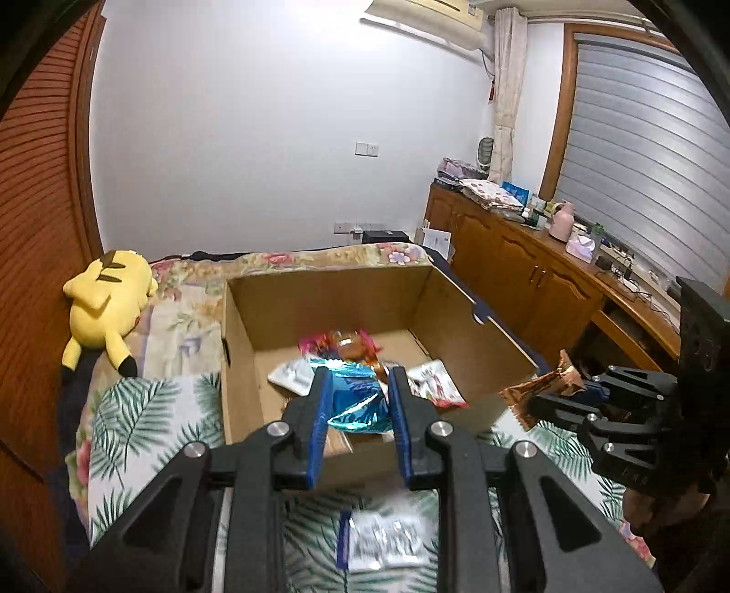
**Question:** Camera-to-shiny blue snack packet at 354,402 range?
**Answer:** about 13 centimeters

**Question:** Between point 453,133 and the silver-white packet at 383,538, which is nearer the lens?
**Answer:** the silver-white packet at 383,538

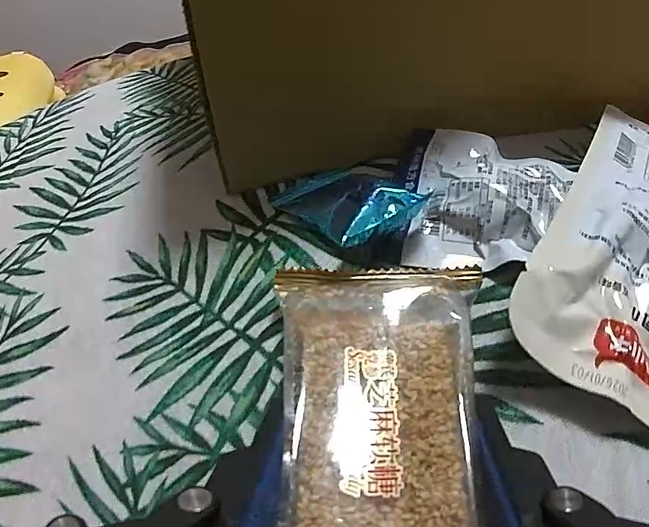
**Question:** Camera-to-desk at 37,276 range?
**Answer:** about 18 centimeters

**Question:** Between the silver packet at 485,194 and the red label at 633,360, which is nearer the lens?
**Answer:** the red label

